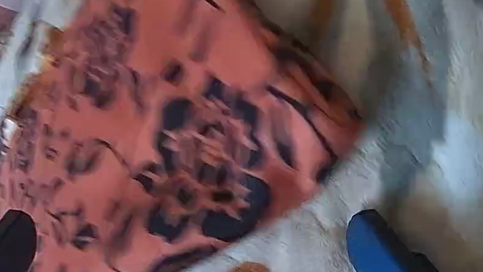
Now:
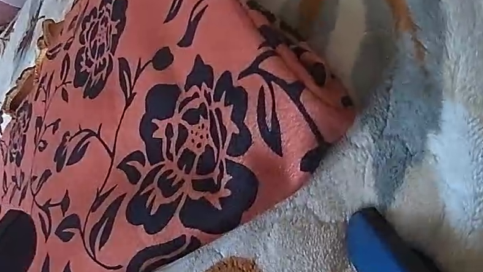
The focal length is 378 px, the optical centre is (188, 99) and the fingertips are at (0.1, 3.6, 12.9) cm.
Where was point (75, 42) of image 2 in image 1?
[82, 52]
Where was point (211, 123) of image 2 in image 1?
[225, 136]
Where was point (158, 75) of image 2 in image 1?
[171, 89]
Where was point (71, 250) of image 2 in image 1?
[87, 258]
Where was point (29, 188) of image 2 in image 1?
[39, 196]
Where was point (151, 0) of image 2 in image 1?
[160, 14]
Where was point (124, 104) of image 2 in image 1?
[136, 115]
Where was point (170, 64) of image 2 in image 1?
[181, 78]
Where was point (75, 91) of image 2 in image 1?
[84, 101]
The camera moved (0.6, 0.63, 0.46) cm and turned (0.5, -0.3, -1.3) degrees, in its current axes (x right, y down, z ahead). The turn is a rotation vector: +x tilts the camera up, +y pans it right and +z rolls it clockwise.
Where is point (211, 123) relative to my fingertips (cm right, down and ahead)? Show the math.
In image 1: (225, 136)
Lens distortion: small
With the camera's turn undone = (225, 136) rotated by (-0.5, 0.3, 1.3) degrees = (226, 140)
Shift in y = 140 - 123 = 17 px
Pixels from centre = 140 - 99 = 41 px
Depth = (focal length · move down - pixels from centre · move ahead) / shift = (378 · 0.63 - 41 · 0.46) / 17 = (238.14 - 18.86) / 17 = 219.28 / 17 = 12.9 cm
Right of the camera = (x - centre x) · depth / focal length = (211 - 188) · 12.9 / 378 = 0.8 cm
Down from the camera = (y - centre y) · depth / focal length = (123 - 99) · 12.9 / 378 = 0.8 cm
Offset = (right, down, depth) - fingertips = (0.8, 0.8, 12.9) - (0.1, 3.6, 12.9) = (0.7, -2.8, 0.0) cm
Would the fingertips close on that exact spot? no
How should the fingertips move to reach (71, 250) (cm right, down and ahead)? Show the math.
In image 1: (87, 258)
Lens distortion: too large to triangulate
Depth by eye ≈ 17.9 cm
Right of the camera ≈ -6.1 cm
Down from the camera ≈ 7.8 cm
Offset = (right, down, depth) - fingertips = (-6.1, 7.8, 17.9) - (0.1, 3.6, 12.9) = (-6.2, 4.2, 5.0) cm
Would the fingertips close on that exact spot? no
